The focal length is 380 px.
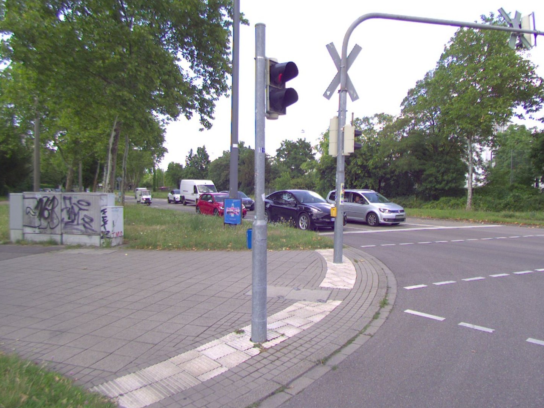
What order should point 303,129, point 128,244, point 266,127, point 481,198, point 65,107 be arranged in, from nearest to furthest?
point 266,127 < point 128,244 < point 65,107 < point 481,198 < point 303,129

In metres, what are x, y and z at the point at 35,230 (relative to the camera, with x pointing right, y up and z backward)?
(-6.64, -0.70, -10.80)

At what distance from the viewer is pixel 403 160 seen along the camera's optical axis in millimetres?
33715

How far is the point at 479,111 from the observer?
25181 mm

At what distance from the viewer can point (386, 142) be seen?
114ft

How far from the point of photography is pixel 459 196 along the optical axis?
36255mm

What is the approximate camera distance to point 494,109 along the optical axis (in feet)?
79.9

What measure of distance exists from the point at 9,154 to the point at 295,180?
44.7 m

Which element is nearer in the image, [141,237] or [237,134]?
[141,237]

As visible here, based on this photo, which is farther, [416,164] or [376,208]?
[416,164]

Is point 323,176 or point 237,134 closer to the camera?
point 237,134

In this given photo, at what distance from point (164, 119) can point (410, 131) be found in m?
24.1

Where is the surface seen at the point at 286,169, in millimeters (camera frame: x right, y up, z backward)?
(2927, 6706, -75728)

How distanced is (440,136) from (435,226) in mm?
20371

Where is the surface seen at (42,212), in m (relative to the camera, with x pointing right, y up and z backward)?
(-6.39, -0.23, -10.72)

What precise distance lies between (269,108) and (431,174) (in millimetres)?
35015

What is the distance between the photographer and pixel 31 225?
35.4 ft

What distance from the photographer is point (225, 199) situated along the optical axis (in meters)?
13.6

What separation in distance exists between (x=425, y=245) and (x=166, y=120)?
25.4m

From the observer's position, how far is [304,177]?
71859 mm

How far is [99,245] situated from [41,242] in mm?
1725

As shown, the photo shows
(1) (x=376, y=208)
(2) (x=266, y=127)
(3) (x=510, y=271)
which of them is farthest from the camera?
(1) (x=376, y=208)

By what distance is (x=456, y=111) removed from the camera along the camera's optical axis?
85.9ft
